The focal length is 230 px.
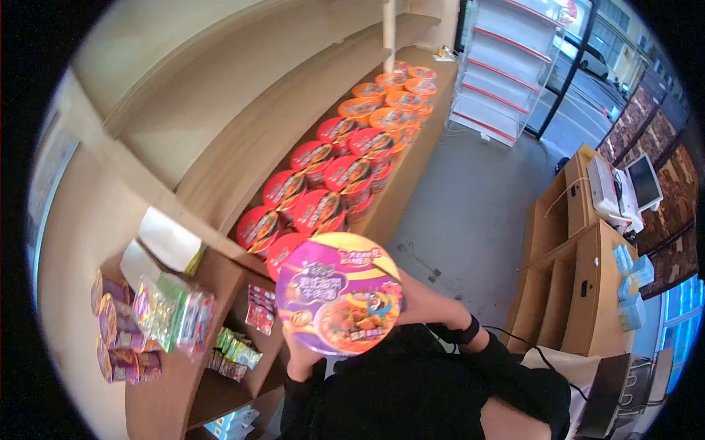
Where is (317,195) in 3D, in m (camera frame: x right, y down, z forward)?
(-0.136, -0.093, 0.588)

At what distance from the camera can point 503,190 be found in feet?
5.468

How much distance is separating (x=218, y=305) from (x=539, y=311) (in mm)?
1396

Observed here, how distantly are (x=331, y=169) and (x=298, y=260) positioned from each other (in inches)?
16.82

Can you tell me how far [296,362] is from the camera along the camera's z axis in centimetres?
31.2

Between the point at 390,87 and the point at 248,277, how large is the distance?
0.849 meters

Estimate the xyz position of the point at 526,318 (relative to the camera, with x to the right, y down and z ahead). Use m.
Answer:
(0.899, 0.505, 0.976)

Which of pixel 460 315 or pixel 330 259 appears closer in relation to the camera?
pixel 330 259

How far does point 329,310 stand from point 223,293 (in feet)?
1.236

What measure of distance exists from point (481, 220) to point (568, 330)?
1.144 metres

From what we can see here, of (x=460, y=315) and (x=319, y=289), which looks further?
(x=460, y=315)

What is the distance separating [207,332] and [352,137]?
68.3 cm

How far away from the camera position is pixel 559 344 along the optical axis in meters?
0.588

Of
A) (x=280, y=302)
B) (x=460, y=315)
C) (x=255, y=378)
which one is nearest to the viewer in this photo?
(x=280, y=302)

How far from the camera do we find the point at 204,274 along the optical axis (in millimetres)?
444

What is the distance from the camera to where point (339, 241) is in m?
0.252

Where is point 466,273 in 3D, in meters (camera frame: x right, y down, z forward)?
(0.660, 0.297, 1.405)

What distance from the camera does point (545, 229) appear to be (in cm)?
107.8

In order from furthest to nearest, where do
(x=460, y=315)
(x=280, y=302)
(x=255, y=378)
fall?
1. (x=255, y=378)
2. (x=460, y=315)
3. (x=280, y=302)

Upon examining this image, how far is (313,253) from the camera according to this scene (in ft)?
0.808

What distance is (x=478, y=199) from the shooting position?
65.10 inches

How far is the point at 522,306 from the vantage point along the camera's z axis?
3.521 ft

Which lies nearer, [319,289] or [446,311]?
[319,289]
